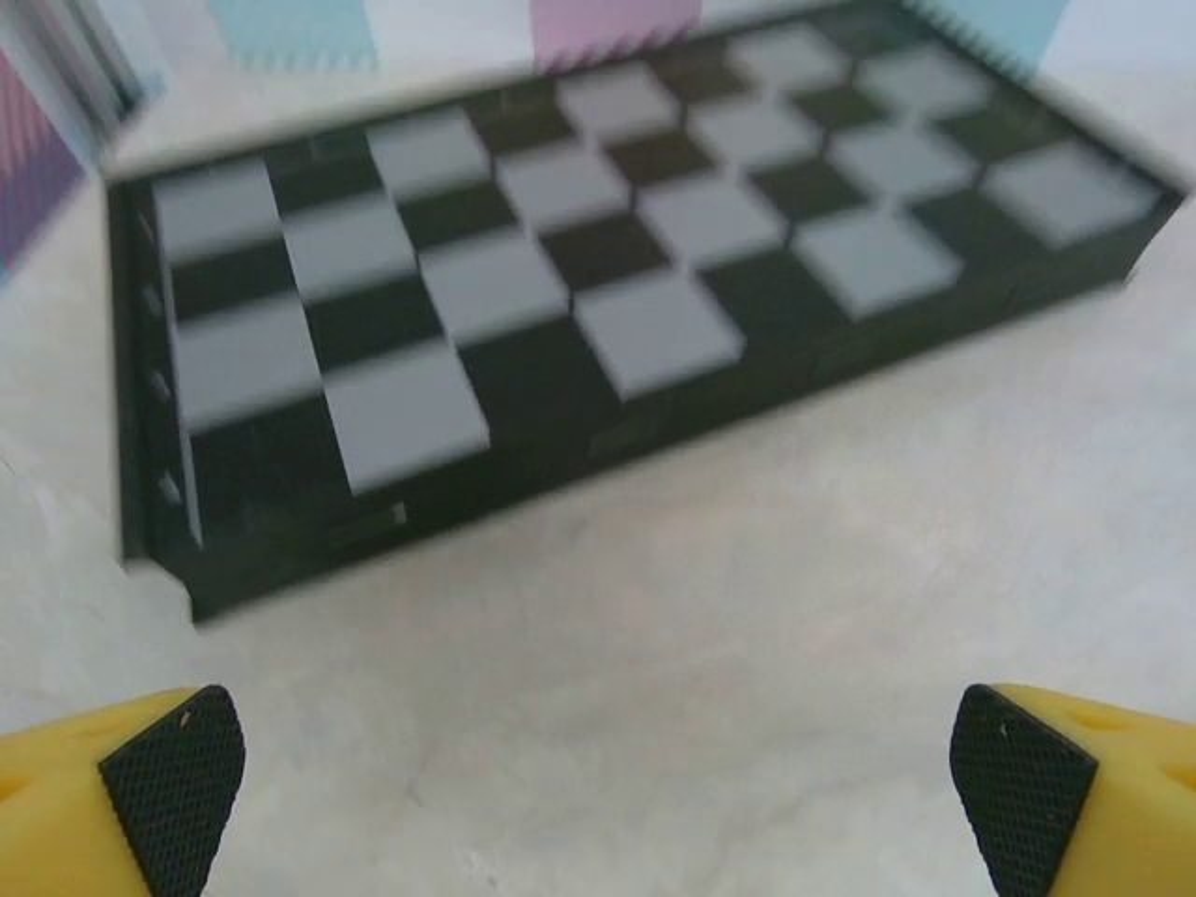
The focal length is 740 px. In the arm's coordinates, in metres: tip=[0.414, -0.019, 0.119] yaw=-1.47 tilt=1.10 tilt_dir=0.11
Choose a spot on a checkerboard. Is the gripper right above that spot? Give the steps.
Checkerboard: pixel (400, 298)
Spot straight below the gripper: (597, 860)
Error right in the picture ≈ -0.062 m
Error up in the picture ≈ 0.154 m
Picture right, in the arm's axes = (cos(yaw), sin(yaw)) = (cos(-1.47), sin(-1.47)) = (0.101, -0.995)
Picture up, in the arm's axes = (-sin(yaw), cos(yaw)) = (0.995, 0.101)
Move = error right × picture right + error up × picture up = -0.062 × (0.101, -0.995) + 0.154 × (0.995, 0.101) = (0.147, 0.077) m
New position = tip + move = (0.414, -0.019) + (0.147, 0.077) = (0.561, 0.058) m
Distance to move = √(0.147² + 0.077²) = 0.166 m
Lined up (within 0.02 m)? 0.166 ≥ 0.02, so no
